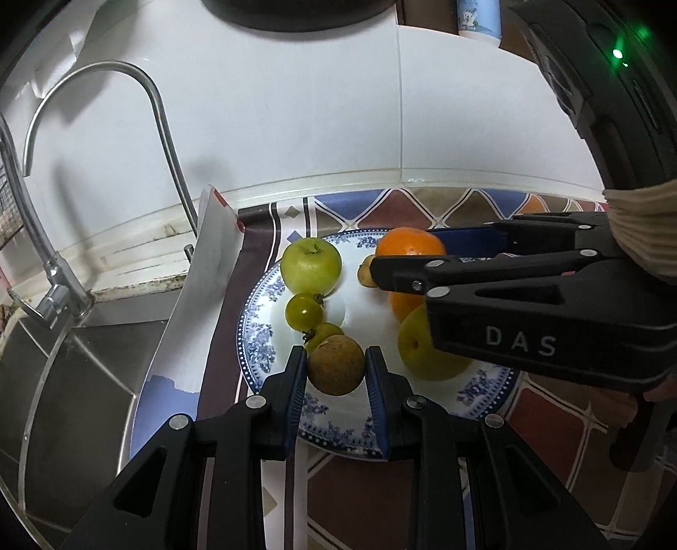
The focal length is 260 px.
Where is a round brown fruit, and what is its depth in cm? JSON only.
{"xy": [337, 361], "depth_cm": 10.9}
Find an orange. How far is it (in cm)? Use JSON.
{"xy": [400, 241], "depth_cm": 13.7}
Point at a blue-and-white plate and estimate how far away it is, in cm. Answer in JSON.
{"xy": [337, 424], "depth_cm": 13.0}
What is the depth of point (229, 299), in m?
0.225
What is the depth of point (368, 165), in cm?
28.2
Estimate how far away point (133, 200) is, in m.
0.263
